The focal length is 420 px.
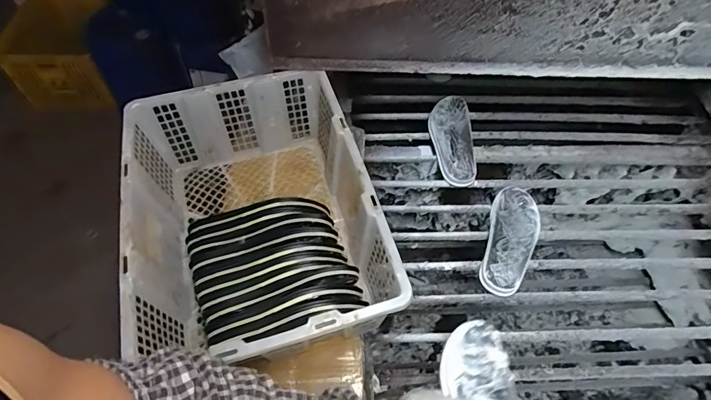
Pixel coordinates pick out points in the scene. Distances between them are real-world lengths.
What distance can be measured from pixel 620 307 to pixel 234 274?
104.0cm

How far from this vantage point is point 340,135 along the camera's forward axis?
685mm

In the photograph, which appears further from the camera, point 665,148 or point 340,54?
point 665,148

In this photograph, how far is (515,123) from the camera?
101.1 cm

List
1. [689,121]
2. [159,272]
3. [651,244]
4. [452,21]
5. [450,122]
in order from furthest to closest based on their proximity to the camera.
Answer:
[651,244]
[689,121]
[450,122]
[452,21]
[159,272]

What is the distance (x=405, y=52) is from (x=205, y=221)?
0.47 meters

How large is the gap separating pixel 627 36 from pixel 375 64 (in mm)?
459

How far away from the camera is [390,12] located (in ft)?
2.32

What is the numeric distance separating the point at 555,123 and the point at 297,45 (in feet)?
2.13

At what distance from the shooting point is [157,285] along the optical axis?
1.945ft

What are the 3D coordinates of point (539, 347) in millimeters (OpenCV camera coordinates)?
(526, 422, 1195)

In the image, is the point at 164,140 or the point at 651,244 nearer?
the point at 164,140

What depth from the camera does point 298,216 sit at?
65.7cm

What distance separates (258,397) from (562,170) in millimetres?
897

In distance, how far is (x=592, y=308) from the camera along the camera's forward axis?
1.14m

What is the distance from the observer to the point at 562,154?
0.99 meters

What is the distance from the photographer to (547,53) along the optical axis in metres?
0.78

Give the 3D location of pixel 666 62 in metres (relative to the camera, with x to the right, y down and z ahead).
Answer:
(0.595, -0.263, 0.804)

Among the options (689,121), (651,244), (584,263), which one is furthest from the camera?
(651,244)

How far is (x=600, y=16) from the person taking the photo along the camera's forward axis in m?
0.73

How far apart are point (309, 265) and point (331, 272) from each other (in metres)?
0.04

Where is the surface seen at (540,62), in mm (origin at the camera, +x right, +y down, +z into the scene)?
(349, -260, 793)

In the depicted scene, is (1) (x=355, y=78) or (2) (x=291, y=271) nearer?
(2) (x=291, y=271)
